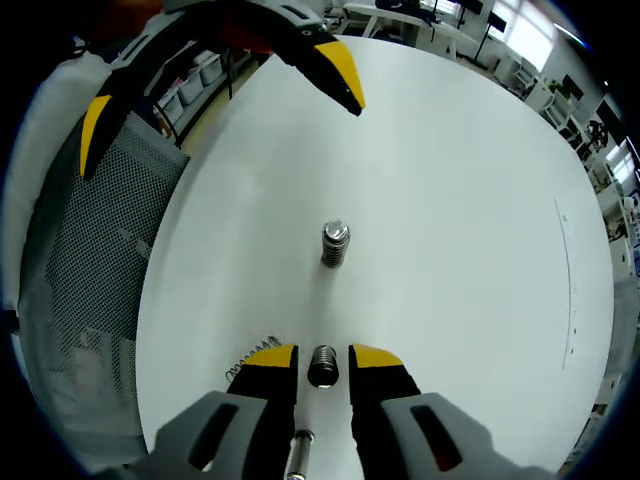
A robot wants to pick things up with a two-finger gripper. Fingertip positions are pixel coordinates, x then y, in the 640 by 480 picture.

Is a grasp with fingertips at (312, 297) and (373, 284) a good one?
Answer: No

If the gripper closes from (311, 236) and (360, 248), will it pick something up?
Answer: Yes

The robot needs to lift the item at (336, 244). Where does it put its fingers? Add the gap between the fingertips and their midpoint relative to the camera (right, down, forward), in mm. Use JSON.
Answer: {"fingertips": [[305, 255], [364, 244]], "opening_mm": 40, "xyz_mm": [8, 1, 140]}

